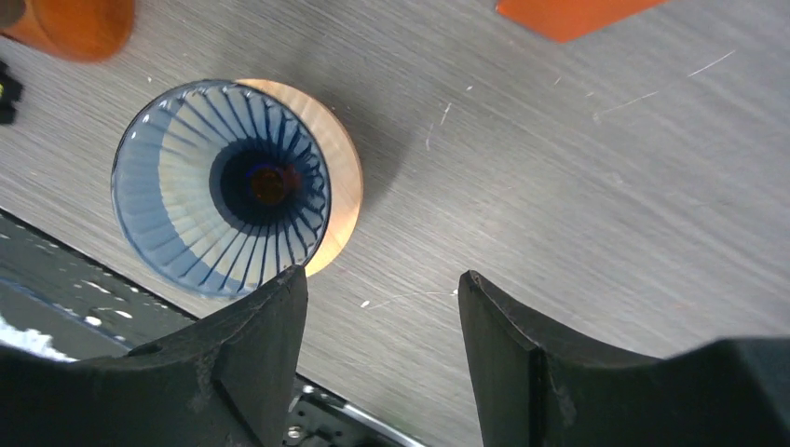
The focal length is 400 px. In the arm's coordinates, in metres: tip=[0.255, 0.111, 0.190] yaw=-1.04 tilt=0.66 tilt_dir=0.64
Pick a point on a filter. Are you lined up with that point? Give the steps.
Filter: pixel (223, 196)
Spot straight below the gripper: (405, 202)
Error right in the picture ≈ -0.102 m
Error up in the picture ≈ 0.017 m
Picture right, in the arm's axes = (cos(yaw), sin(yaw)) = (cos(-1.04), sin(-1.04)) = (0.506, -0.862)
Picture up, in the arm's axes = (-sin(yaw), cos(yaw)) = (0.862, 0.506)
Move = error right · picture right + error up · picture up = -0.102 · (0.506, -0.862) + 0.017 · (0.862, 0.506) = (-0.037, 0.097) m
Goal = tip + move = (0.255, 0.111) + (-0.037, 0.097) = (0.218, 0.208) m
Distance to move = √((-0.037)² + 0.097²) = 0.104 m
Lined up (within 0.02 m)? 0.104 ≥ 0.02, so no
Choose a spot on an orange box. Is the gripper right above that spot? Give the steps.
Orange box: pixel (564, 19)
Spot straight below the gripper: (405, 202)
Error right in the picture ≈ 0.095 m
Error up in the picture ≈ 0.119 m
Picture right, in the arm's axes = (cos(yaw), sin(yaw)) = (cos(-1.04), sin(-1.04)) = (0.506, -0.862)
Picture up, in the arm's axes = (-sin(yaw), cos(yaw)) = (0.862, 0.506)
Move = error right · picture right + error up · picture up = 0.095 · (0.506, -0.862) + 0.119 · (0.862, 0.506) = (0.151, -0.022) m
Goal = tip + move = (0.255, 0.111) + (0.151, -0.022) = (0.406, 0.089) m
Distance to move = √(0.151² + (-0.022)²) = 0.153 m
Lined up (within 0.02 m)? 0.153 ≥ 0.02, so no
